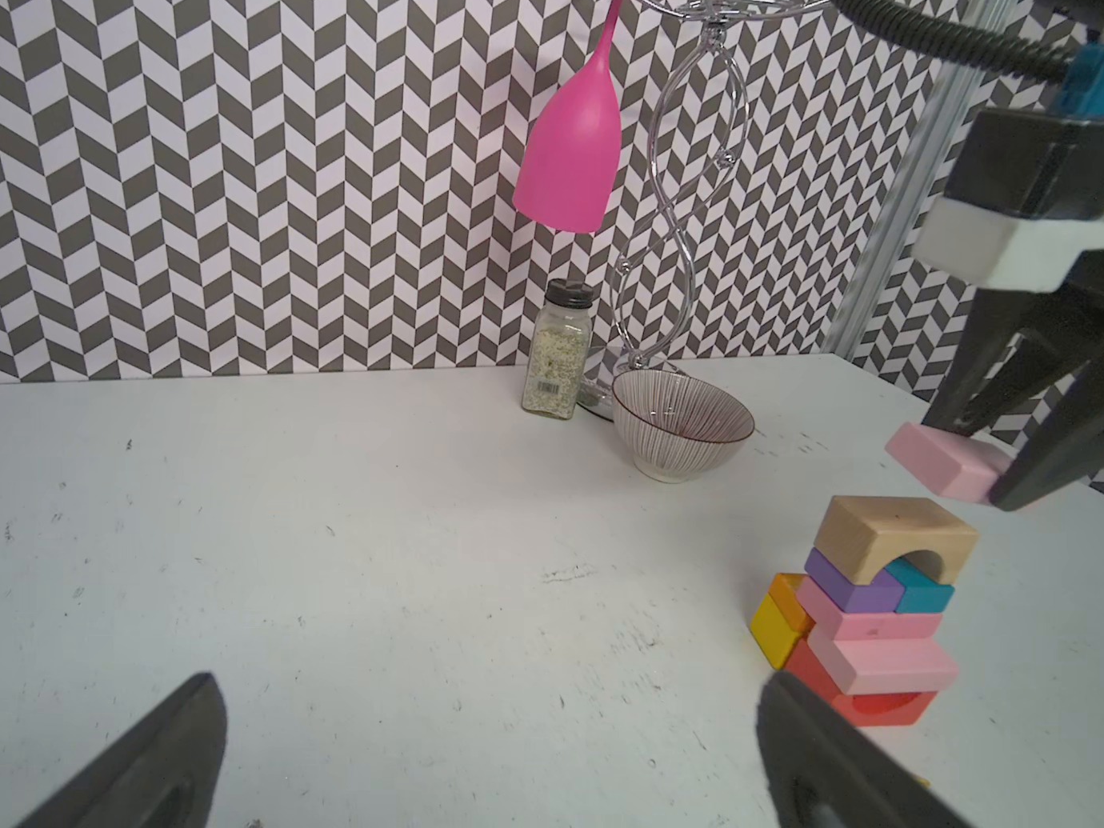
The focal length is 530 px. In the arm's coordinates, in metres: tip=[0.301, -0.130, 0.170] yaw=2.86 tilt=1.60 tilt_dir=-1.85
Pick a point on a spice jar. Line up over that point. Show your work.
Spice jar: pixel (556, 358)
Going straight down, the gripper lands: below the image
Error right in the image ≈ 0.085 m
Error up in the image ≈ 0.389 m
Image right, in the arm's axes = (cos(yaw), sin(yaw)) = (cos(2.86), sin(2.86)) = (-0.961, 0.278)
Image up, in the arm's axes = (-sin(yaw), cos(yaw)) = (-0.278, -0.961)
Move = error right × image right + error up × image up = 0.085 × (-0.961, 0.278) + 0.389 × (-0.278, -0.961) = (-0.190, -0.350) m
New position = tip + move = (0.301, -0.130) + (-0.190, -0.350) = (0.111, -0.480) m
Length of the move = √((-0.190)² + (-0.350)²) = 0.398 m
Lined up already (within 0.02 m)? 0.398 ≥ 0.02, so no
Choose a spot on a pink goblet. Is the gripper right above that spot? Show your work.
Pink goblet: pixel (572, 150)
Going straight down, the gripper lands: below the image
Error right in the image ≈ 0.071 m
Error up in the image ≈ 0.403 m
Image right, in the arm's axes = (cos(yaw), sin(yaw)) = (cos(2.86), sin(2.86)) = (-0.961, 0.278)
Image up, in the arm's axes = (-sin(yaw), cos(yaw)) = (-0.278, -0.961)
Move = error right × image right + error up × image up = 0.071 × (-0.961, 0.278) + 0.403 × (-0.278, -0.961) = (-0.180, -0.368) m
New position = tip + move = (0.301, -0.130) + (-0.180, -0.368) = (0.121, -0.498) m
Length of the move = √((-0.180)² + (-0.368)²) = 0.410 m
Lined up (within 0.02 m)? 0.410 ≥ 0.02, so no
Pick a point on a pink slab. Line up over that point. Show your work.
Pink slab: pixel (938, 469)
Going straight down, the gripper lands: below the image
Error right in the image ≈ 0.194 m
Error up in the image ≈ 0.124 m
Image right, in the arm's axes = (cos(yaw), sin(yaw)) = (cos(2.86), sin(2.86)) = (-0.961, 0.278)
Image up, in the arm's axes = (-sin(yaw), cos(yaw)) = (-0.278, -0.961)
Move = error right × image right + error up × image up = 0.194 × (-0.961, 0.278) + 0.124 × (-0.278, -0.961) = (-0.221, -0.065) m
New position = tip + move = (0.301, -0.130) + (-0.221, -0.065) = (0.080, -0.195) m
Length of the move = √((-0.221)² + (-0.065)²) = 0.230 m
Lined up already (within 0.02 m)? 0.230 ≥ 0.02, so no
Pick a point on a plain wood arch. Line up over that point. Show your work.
Plain wood arch: pixel (892, 533)
Going straight down, the gripper lands: below the image
Error right in the image ≈ 0.199 m
Error up in the image ≈ 0.135 m
Image right, in the arm's axes = (cos(yaw), sin(yaw)) = (cos(2.86), sin(2.86)) = (-0.961, 0.278)
Image up, in the arm's axes = (-sin(yaw), cos(yaw)) = (-0.278, -0.961)
Move = error right × image right + error up × image up = 0.199 × (-0.961, 0.278) + 0.135 × (-0.278, -0.961) = (-0.229, -0.074) m
New position = tip + move = (0.301, -0.130) + (-0.229, -0.074) = (0.072, -0.204) m
Length of the move = √((-0.229)² + (-0.074)²) = 0.241 m
Lined up already (within 0.02 m)? 0.241 ≥ 0.02, so no
